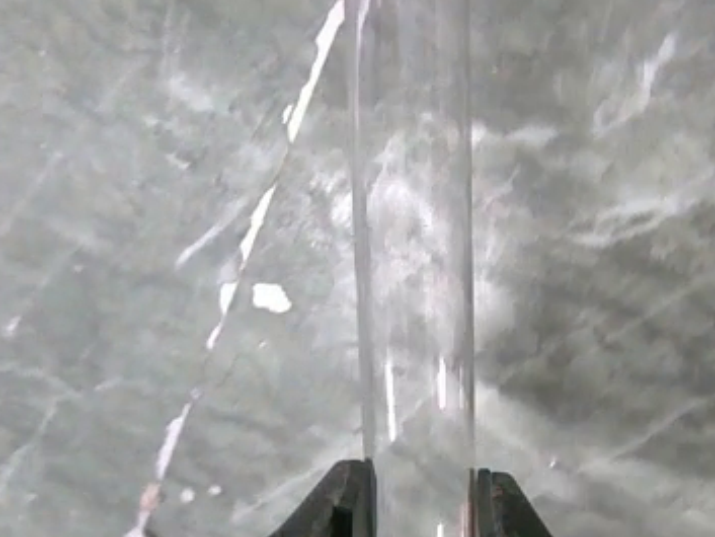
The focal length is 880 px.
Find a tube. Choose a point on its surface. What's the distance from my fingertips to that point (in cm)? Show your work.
Where the fingertips would meet: at (429, 487), depth ~ 14.9 cm
Tube: at (426, 177), depth ~ 16.0 cm
Ahead = object depth - fingertip depth = 16.0 - 14.9 = 1.1 cm
Right of the fingertips ~ -0.1 cm
Down from the fingertips ~ -5.5 cm
Distance = sqrt(ahead**2 + right**2 + down**2) = sqrt(1.1**2 + (-0.1)**2 + (-5.5)**2) = 5.6 cm
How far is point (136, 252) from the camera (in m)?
0.191
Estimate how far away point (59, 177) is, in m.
0.190
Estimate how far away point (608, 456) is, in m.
0.171
